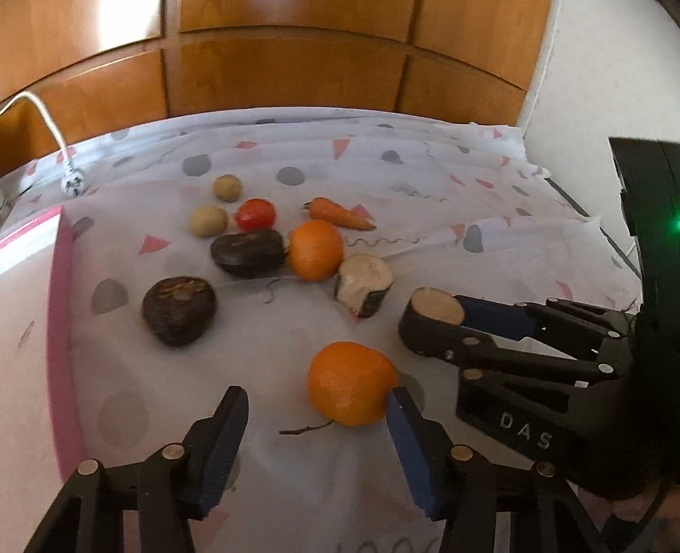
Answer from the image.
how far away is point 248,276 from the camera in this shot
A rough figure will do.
~7 inches

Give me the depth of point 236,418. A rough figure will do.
~4 inches

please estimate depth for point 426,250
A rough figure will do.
~10 inches

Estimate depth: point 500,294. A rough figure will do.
~9 inches

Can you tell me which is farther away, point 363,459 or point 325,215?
point 325,215

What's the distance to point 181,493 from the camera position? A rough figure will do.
~2 inches

